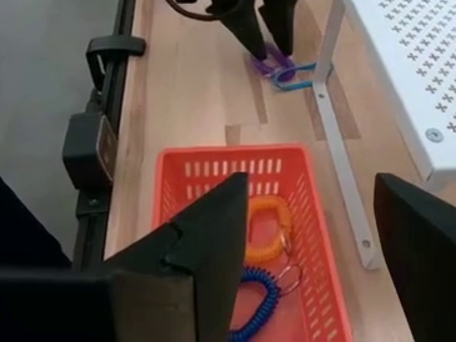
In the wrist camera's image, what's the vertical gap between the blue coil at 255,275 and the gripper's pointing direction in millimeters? down 150
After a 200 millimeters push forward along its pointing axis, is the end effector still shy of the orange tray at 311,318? no
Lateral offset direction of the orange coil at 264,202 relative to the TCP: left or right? left
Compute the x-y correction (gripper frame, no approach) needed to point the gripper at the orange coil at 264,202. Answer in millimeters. left 18; down 121
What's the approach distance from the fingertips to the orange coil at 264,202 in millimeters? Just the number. 186
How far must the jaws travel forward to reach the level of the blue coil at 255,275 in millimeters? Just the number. 136
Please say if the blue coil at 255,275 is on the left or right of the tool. left
